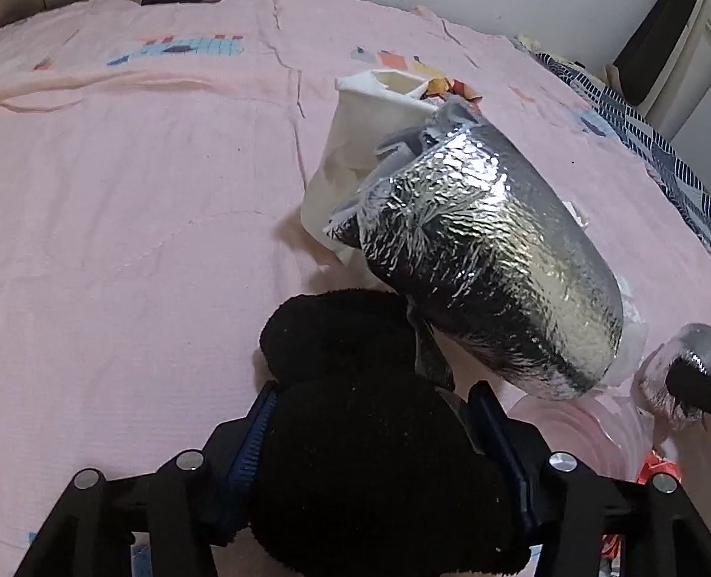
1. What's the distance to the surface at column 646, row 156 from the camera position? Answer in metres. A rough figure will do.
0.51 m
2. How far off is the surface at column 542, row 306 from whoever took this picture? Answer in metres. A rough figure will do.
0.08 m
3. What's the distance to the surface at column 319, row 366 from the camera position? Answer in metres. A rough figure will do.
0.10 m
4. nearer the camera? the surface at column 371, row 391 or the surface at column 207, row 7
the surface at column 371, row 391
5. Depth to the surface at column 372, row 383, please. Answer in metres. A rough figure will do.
0.09 m
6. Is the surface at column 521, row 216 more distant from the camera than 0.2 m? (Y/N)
N
